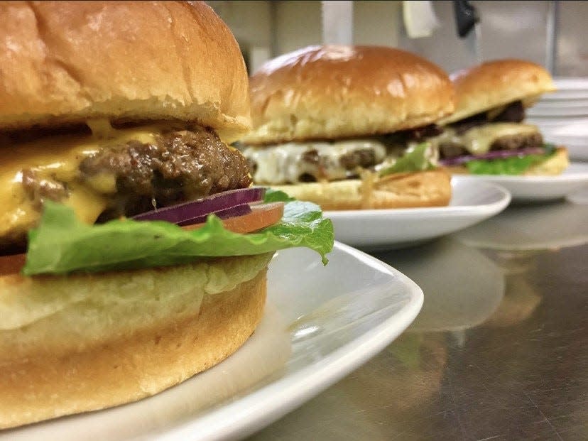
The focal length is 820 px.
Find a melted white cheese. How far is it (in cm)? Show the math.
Position in the image: (295, 163)
Endpoints: (250, 160), (385, 150)
Span in pixels = √((385 - 250)² + (160 - 150)²) = 135 px
Actual span ≈ 7.8 cm
Distance from the camera = focal length × actual span / span in pixels = 820 × 7.8 / 135 = 47.4 cm
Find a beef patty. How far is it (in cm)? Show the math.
Position in the image: (155, 173)
Endpoints: (25, 188), (244, 160)
Span in pixels = √((244 - 25)² + (188 - 160)²) = 221 px
Actual span ≈ 7.9 cm
Distance from the camera = focal length × actual span / span in pixels = 820 × 7.9 / 221 = 29.3 cm
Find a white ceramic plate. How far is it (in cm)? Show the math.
Position in the image: (420, 218)
Endpoints: (336, 236), (509, 198)
Span in pixels = √((509 - 336)² + (236 - 198)²) = 177 px
Actual span ≈ 8.9 cm
Distance from the camera = focal length × actual span / span in pixels = 820 × 8.9 / 177 = 41.2 cm
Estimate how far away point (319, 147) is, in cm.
46.7
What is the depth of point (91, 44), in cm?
27.7
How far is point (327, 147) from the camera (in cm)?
46.6
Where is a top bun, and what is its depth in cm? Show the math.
Position in the image: (346, 94)
Endpoints: (252, 101), (451, 85)
Span in pixels = √((451 - 252)² + (101 - 85)²) = 200 px
Actual span ≈ 11.5 cm
Distance from the camera = focal length × actual span / span in pixels = 820 × 11.5 / 200 = 47.1 cm
